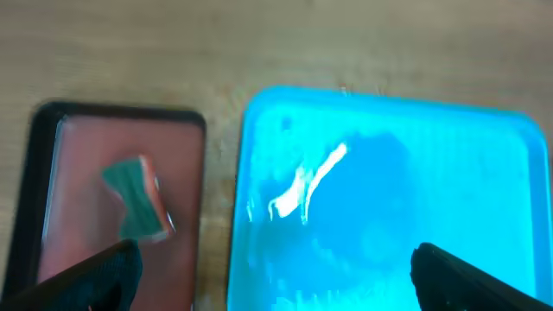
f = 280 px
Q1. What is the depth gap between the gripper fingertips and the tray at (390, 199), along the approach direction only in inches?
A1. 9.0 in.

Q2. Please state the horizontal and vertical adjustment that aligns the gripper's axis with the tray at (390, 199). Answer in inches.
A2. 5.7 in to the right and 5.4 in down.

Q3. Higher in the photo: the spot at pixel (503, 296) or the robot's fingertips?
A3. The robot's fingertips.

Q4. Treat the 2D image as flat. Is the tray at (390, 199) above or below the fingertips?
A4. Above.

